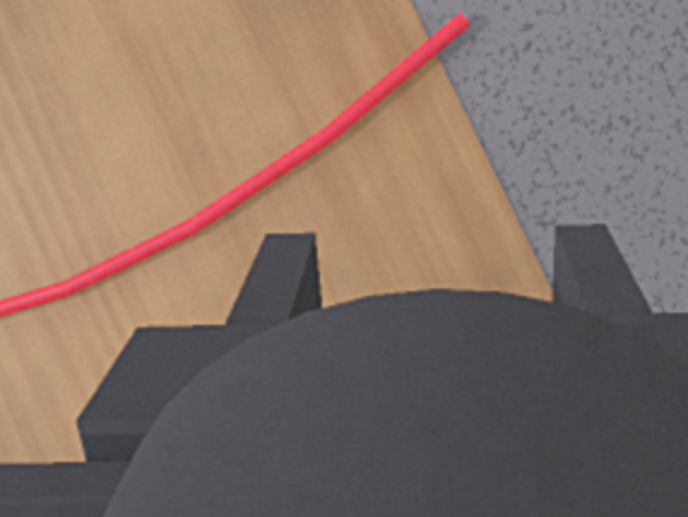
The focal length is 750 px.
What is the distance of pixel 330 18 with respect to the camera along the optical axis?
206 millimetres

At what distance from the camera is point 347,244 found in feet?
0.684

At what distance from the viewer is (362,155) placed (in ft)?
0.677

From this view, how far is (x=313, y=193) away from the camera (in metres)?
0.209

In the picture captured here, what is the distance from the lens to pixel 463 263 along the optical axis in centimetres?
20.3
